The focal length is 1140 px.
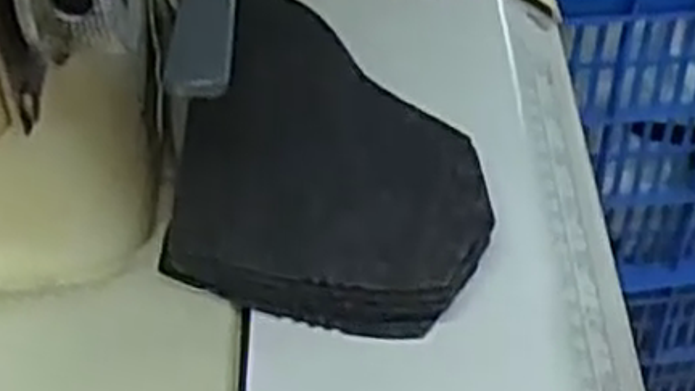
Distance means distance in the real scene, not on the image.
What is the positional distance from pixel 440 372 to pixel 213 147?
10.4 cm

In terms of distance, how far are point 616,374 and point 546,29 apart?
174mm

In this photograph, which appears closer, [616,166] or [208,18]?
[208,18]

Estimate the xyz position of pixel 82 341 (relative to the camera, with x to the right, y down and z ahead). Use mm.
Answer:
(-76, 43, 350)

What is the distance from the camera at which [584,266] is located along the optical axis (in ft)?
1.242

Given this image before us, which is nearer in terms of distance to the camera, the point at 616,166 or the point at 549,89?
the point at 549,89

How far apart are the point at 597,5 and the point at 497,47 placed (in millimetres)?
289

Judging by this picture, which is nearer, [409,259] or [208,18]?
[409,259]

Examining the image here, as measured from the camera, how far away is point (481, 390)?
33.1 centimetres

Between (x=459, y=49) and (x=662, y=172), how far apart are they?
0.447 meters

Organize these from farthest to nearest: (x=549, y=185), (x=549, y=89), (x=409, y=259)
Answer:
(x=549, y=89) > (x=549, y=185) > (x=409, y=259)

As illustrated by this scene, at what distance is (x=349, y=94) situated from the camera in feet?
1.290

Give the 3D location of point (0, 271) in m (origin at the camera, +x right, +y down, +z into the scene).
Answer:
(-0.101, 0.023, 0.359)

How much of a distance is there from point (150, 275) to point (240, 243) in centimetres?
3.5

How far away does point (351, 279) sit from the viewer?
1.117ft

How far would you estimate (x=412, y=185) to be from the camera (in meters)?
0.364

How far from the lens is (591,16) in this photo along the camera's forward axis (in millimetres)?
713

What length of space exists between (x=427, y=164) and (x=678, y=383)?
71.6cm

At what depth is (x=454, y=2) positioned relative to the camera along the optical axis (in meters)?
0.458

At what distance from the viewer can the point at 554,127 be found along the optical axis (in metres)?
0.422

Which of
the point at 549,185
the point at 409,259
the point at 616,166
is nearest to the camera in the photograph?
the point at 409,259

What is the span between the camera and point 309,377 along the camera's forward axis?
335mm

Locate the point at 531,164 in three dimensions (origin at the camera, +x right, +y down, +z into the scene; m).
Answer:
(0.065, -0.011, 0.399)
